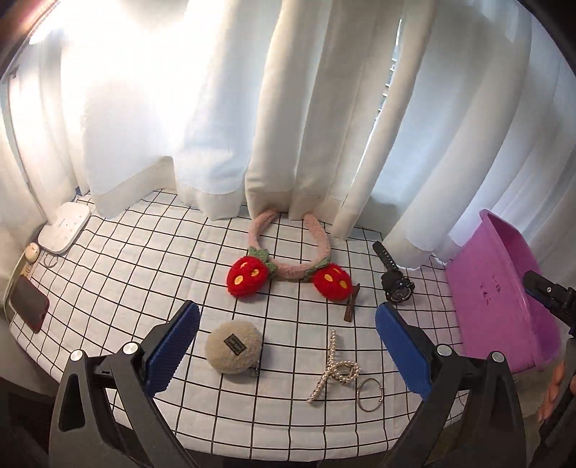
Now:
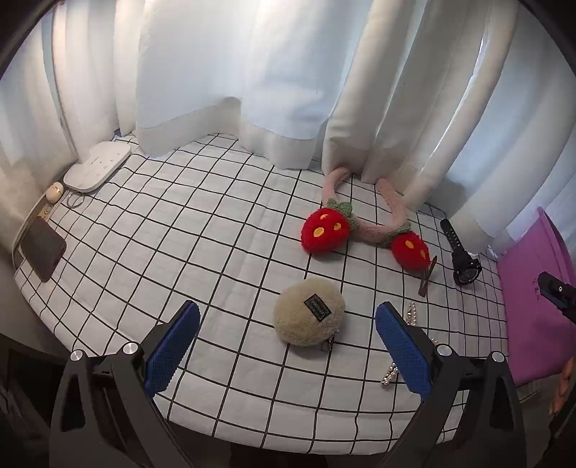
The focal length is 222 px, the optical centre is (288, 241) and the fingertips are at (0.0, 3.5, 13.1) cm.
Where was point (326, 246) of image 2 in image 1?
[248, 290]
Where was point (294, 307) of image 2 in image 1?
[217, 345]
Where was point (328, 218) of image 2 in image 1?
[247, 266]
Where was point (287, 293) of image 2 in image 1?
[213, 334]
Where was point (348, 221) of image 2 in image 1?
[266, 266]
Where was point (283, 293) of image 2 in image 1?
[212, 333]
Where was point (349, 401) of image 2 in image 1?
[280, 417]
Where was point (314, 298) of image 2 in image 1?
[231, 337]
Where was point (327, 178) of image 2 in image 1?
[252, 225]
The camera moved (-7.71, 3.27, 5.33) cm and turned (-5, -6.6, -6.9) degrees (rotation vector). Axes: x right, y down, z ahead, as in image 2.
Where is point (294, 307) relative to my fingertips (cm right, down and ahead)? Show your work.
In image 1: (217, 345)
Lens distortion: too large to triangulate
Depth ≈ 20.4 cm
Right of the camera ≈ 0.6 cm
Down from the camera ≈ 6.3 cm
From the fingertips = (right, down, depth) − fingertips = (0.6, 6.3, 20.4) − (0.0, 3.5, 13.1) = (0.6, 2.8, 7.3) cm
Between the fingers? no
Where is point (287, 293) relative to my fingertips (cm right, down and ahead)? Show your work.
In image 1: (213, 334)
Lens distortion: too large to triangulate
Depth ≈ 21.7 cm
Right of the camera ≈ -0.1 cm
Down from the camera ≈ 5.3 cm
From the fingertips = (right, down, depth) − fingertips = (-0.1, 5.3, 21.7) − (0.0, 3.5, 13.1) = (-0.1, 1.8, 8.6) cm
Between the fingers? no
